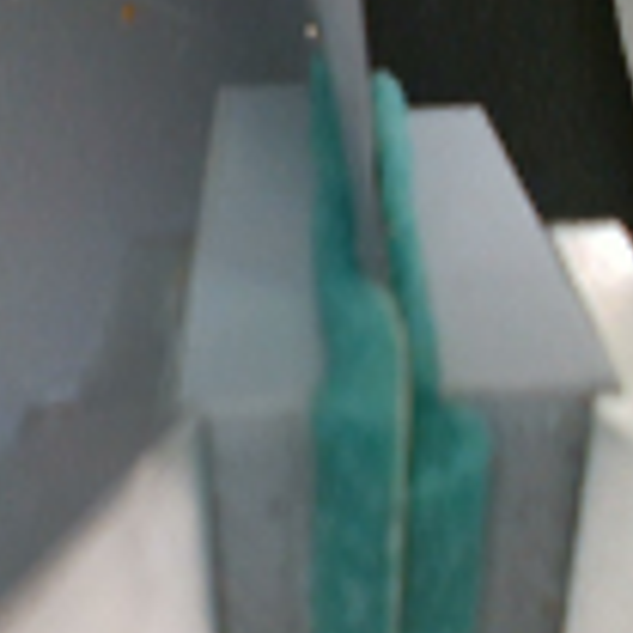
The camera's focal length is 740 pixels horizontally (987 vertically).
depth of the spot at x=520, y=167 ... 12 centimetres
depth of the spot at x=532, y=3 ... 12 centimetres
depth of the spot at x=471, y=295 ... 7 centimetres
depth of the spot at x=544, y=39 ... 12 centimetres
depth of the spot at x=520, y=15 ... 12 centimetres
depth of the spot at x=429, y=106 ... 12 centimetres
